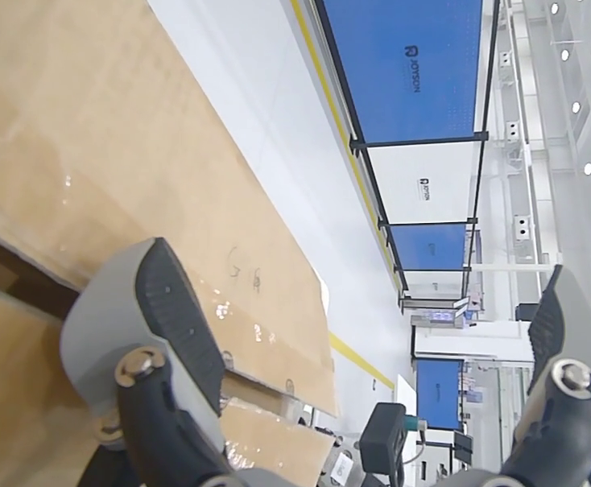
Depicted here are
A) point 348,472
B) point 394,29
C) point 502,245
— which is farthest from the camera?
point 502,245

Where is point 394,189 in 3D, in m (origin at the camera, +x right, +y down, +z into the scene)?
(0.975, -0.533, 3.707)

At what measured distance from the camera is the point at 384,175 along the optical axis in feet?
11.688

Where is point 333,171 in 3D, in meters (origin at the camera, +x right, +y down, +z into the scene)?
(0.285, -0.537, 2.859)

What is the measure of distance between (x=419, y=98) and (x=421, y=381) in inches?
202.22

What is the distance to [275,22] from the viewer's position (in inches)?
77.60

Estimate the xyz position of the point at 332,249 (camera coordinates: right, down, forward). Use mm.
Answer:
(273, 48, 2849)

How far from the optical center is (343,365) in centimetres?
306.3

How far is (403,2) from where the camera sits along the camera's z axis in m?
2.134

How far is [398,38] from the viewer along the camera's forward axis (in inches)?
92.09

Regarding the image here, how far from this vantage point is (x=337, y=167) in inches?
115.13

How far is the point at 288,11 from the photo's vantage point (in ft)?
6.891

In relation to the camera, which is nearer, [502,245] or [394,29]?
[394,29]

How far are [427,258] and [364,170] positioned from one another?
1.910 metres

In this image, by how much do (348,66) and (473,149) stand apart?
1.255 m

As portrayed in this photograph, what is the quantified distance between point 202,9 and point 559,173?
23.709ft

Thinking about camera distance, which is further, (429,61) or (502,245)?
(502,245)

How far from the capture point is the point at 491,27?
2.164 m

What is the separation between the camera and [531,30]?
7.097 metres

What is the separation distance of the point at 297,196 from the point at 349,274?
1.164m

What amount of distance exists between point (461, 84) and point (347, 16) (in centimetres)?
90.4

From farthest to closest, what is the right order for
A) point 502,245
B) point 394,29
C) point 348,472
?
point 502,245 > point 394,29 > point 348,472

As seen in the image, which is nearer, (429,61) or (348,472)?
(348,472)
